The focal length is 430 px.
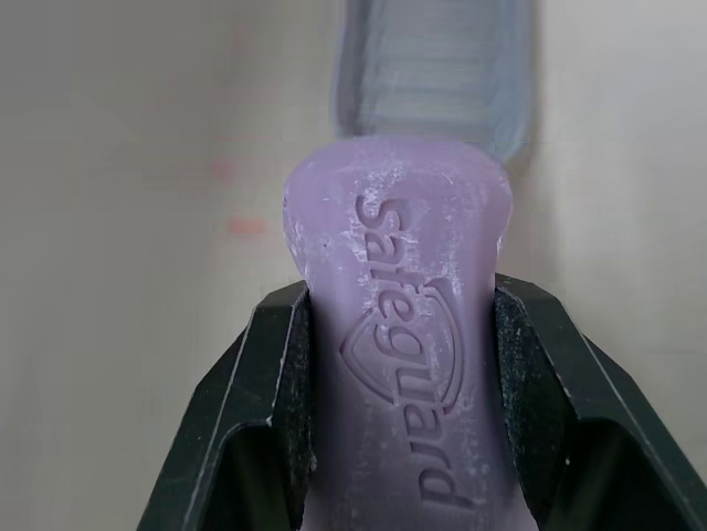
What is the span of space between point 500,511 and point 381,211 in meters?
0.056

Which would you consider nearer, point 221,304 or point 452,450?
point 452,450

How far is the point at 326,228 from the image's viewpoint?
0.087 meters

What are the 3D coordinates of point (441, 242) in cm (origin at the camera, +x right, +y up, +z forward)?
(1.6, 0.5, 8.2)

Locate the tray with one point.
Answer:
(435,65)

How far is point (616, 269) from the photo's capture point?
116 millimetres

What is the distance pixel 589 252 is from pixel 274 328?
9.0 centimetres

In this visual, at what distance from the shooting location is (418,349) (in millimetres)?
76

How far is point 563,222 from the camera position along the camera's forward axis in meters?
0.118

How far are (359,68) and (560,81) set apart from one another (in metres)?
0.063

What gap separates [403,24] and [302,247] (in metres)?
0.092

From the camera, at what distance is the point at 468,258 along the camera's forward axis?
0.082 metres

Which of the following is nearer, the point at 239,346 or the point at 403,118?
the point at 239,346

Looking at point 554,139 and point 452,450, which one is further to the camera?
point 554,139

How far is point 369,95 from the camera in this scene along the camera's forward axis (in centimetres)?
13.0

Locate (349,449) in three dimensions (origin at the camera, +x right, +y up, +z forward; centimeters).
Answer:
(-0.1, -3.1, 7.3)

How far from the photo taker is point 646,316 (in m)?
0.111

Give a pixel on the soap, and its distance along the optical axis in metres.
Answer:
(404,331), 0.078 metres

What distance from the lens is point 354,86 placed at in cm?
13.1
